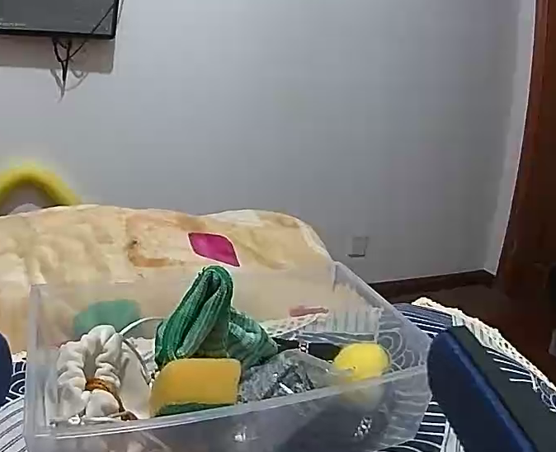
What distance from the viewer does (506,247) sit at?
94.77 inches

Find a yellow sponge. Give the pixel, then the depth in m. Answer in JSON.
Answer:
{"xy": [196, 385], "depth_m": 0.259}

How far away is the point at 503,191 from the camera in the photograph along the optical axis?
241.8 centimetres

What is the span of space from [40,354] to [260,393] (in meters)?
0.137

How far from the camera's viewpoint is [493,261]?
2.499 metres

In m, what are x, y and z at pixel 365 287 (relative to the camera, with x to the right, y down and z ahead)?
(0.070, 0.049, 0.401)

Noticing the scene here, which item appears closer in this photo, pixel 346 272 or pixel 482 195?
pixel 346 272

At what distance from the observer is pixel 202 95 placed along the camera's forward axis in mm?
1636

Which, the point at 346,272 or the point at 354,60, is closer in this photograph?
the point at 346,272

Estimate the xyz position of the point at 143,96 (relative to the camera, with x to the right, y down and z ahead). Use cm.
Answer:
(-42.7, -41.6, 155.1)

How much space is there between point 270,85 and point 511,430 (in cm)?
173.2

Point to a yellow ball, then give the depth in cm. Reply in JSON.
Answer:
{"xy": [363, 362], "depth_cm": 32.0}

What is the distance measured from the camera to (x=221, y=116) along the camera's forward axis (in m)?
1.688

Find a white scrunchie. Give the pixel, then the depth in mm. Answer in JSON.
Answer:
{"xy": [97, 364], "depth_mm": 278}

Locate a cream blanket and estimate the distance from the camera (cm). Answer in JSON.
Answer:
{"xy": [130, 257], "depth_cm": 78.9}

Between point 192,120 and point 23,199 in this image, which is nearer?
point 23,199

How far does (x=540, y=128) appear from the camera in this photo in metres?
2.173

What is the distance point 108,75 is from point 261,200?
70.8 centimetres

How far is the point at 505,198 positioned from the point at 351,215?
3.080ft

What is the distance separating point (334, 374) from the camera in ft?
1.014

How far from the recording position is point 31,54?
4.436 ft
